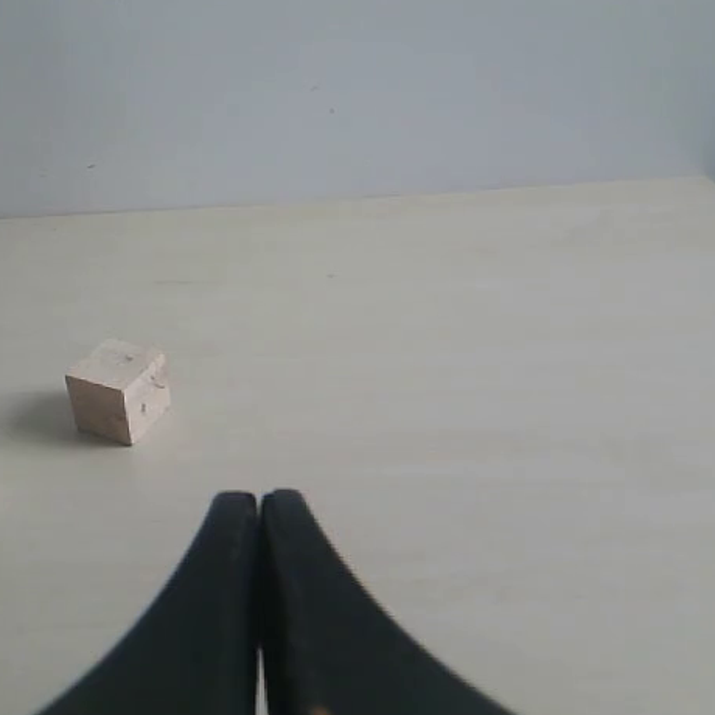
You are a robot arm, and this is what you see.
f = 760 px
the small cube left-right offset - left: 7 centimetres
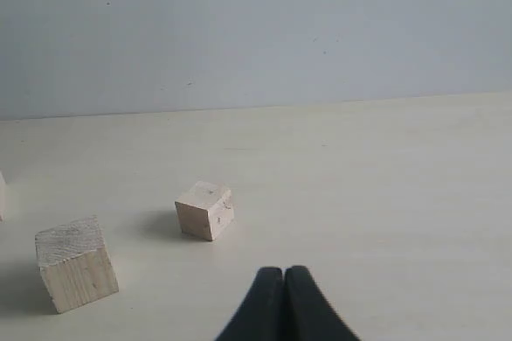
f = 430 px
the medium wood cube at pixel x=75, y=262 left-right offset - left: 16 centimetres
